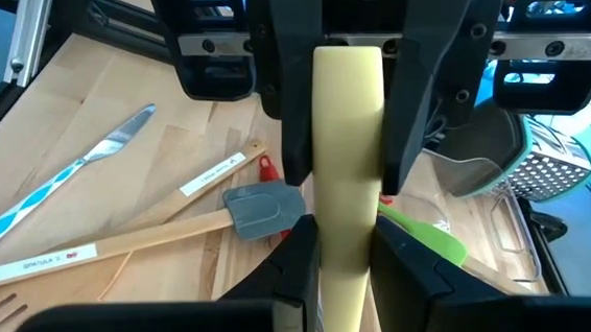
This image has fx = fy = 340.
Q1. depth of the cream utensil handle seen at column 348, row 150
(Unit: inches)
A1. Roughly 3.3 inches from the viewpoint.

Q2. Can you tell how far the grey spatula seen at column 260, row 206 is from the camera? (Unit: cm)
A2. About 36.1 centimetres.

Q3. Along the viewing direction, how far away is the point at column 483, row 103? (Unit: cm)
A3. Maybe 48.3 centimetres.

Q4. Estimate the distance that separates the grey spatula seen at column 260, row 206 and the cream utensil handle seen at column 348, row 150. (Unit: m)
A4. 0.285 metres

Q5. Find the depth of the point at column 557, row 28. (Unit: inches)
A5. Close to 4.9 inches.

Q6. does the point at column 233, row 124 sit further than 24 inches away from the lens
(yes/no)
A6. no

